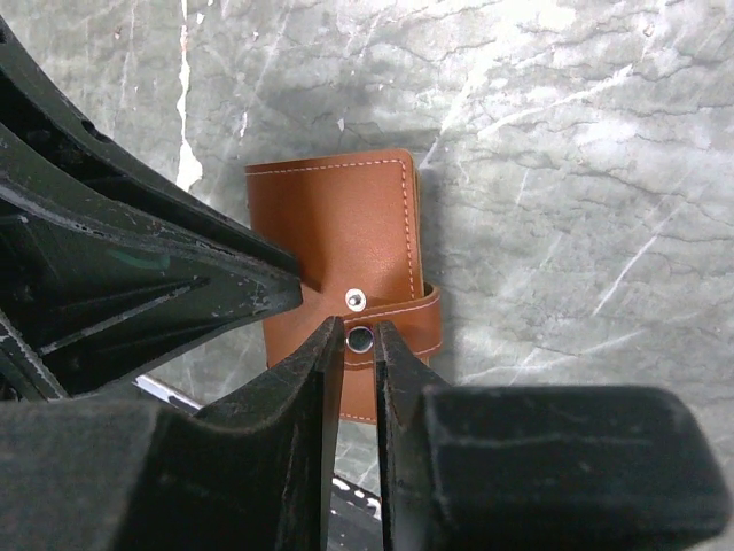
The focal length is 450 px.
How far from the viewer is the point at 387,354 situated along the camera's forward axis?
0.353ft

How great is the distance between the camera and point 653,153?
0.432ft

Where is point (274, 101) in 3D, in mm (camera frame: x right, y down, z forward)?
(-41, -70, 184)

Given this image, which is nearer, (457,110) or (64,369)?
(64,369)

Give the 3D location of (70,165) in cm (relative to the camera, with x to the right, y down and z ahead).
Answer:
(-8.8, -3.1, 12.9)

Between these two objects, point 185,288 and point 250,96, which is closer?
point 185,288

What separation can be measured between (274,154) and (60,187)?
0.308ft

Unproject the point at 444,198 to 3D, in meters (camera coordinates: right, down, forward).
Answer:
(0.025, -0.027, 0.163)

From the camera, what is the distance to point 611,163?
0.137 meters

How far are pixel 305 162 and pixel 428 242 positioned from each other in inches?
2.12

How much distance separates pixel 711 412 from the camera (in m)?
0.142

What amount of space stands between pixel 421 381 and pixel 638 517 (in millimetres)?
62

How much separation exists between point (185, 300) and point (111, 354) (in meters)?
0.029

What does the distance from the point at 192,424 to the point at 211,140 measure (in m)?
0.189

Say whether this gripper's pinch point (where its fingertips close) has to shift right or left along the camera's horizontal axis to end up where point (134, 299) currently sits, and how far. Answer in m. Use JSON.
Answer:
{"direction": "left", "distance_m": 0.070}

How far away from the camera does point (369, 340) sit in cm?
16.0

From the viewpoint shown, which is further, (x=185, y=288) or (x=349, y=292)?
(x=349, y=292)

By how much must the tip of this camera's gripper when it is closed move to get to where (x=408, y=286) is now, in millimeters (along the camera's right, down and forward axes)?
(15, -12, 8)

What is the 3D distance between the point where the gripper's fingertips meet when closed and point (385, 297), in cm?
1.6

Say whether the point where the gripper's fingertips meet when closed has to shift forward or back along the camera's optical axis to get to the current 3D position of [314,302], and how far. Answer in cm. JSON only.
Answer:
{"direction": "forward", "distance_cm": 2.7}

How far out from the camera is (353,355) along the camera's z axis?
0.164m

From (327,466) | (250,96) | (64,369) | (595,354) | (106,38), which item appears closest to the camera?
(327,466)

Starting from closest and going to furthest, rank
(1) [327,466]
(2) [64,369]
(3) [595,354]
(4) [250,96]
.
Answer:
1. (1) [327,466]
2. (2) [64,369]
3. (3) [595,354]
4. (4) [250,96]

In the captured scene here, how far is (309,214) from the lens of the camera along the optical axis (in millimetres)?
167

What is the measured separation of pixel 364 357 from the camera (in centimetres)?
16.3

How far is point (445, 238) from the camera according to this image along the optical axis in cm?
16.7
